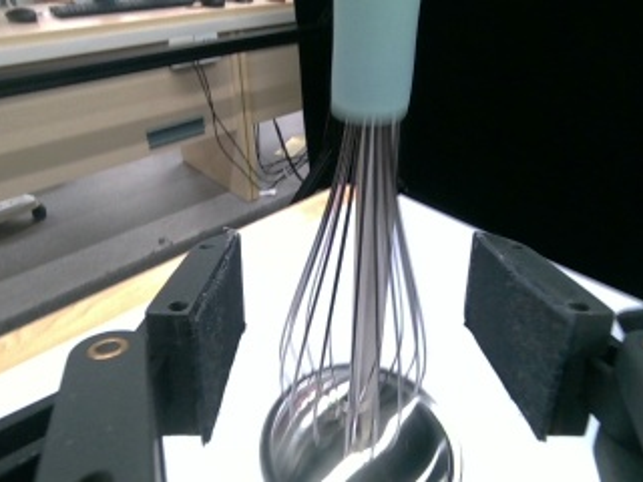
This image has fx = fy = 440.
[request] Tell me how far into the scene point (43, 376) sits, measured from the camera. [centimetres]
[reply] 38cm
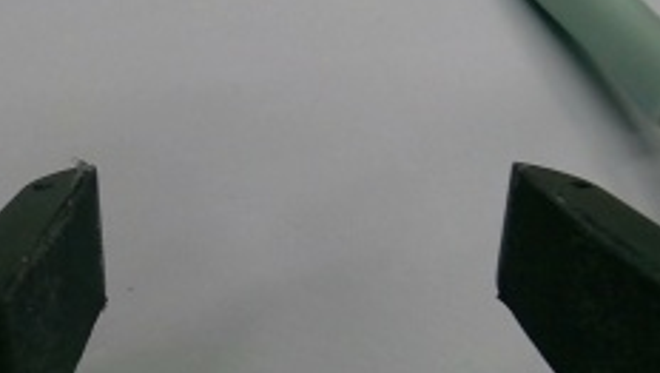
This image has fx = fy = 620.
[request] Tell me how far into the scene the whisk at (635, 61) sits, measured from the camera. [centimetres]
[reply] 21cm
